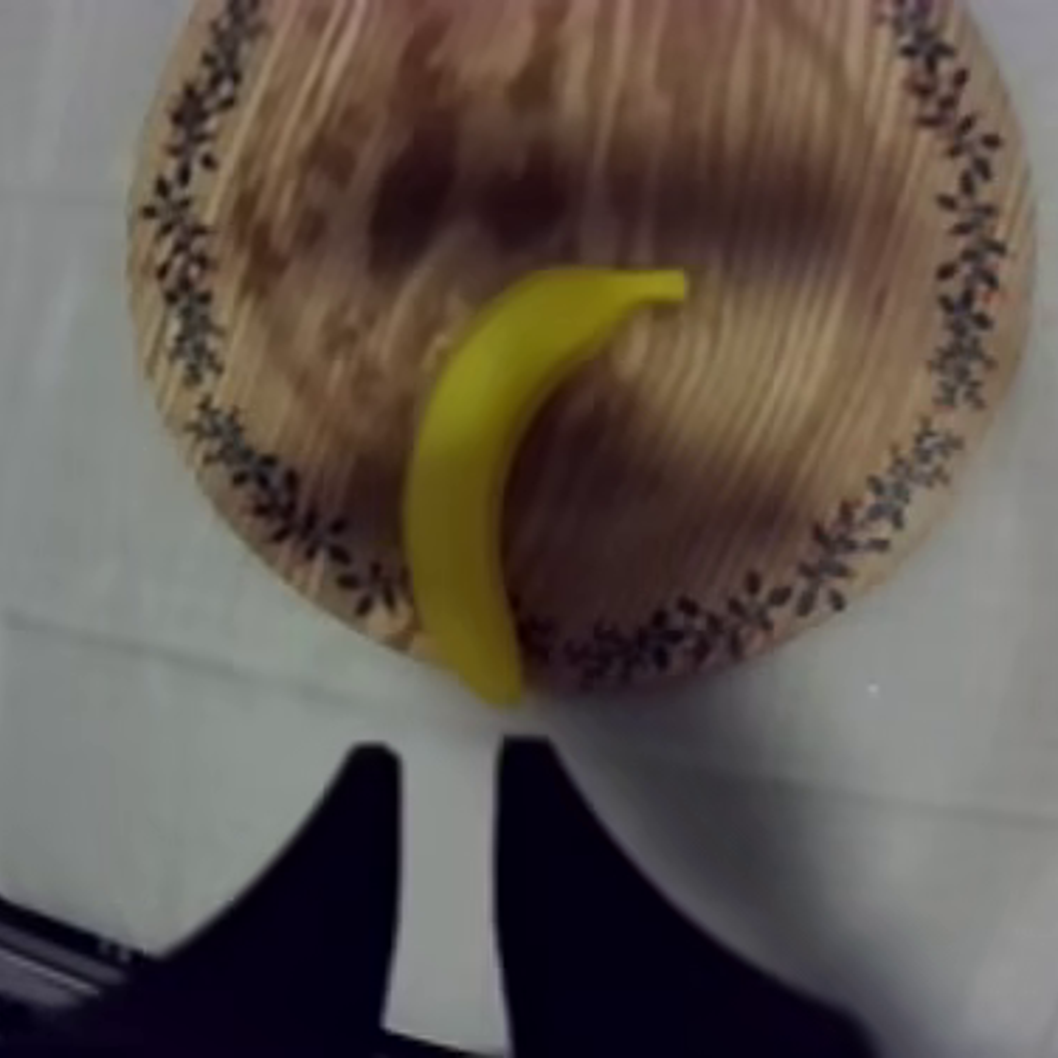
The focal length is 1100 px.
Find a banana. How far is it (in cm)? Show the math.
Position in the image: (541, 327)
Opposite edges: (433, 644), (590, 267)
Size in the image = √((590 - 433)² + (644 - 267)²) = 408 px
True size ≈ 12.6 cm
Distance from the camera = focal length × true size / size in the image = 1100 × 12.6 / 408 = 34.0 cm
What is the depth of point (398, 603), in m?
0.368
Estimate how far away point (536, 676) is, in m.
0.360
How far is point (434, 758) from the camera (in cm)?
38.2
